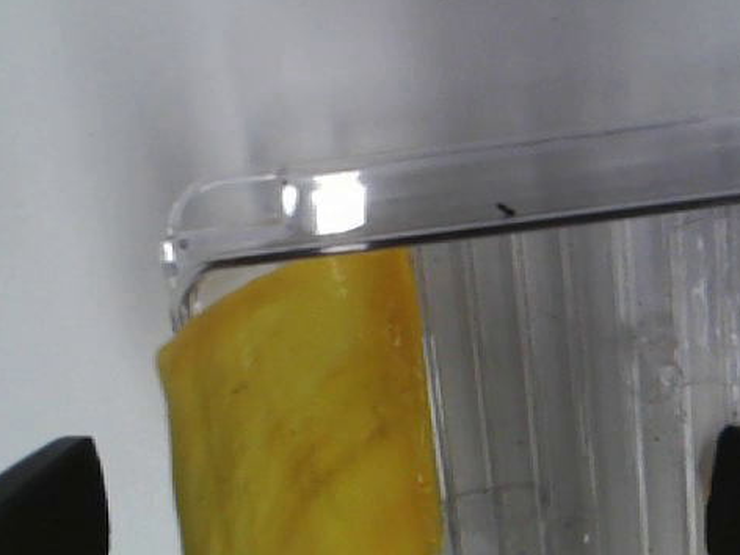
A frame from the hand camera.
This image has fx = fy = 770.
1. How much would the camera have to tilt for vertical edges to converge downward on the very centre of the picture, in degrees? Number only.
13
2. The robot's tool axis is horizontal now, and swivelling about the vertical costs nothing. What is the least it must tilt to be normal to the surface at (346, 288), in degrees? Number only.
60
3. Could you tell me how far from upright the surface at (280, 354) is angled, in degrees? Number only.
23
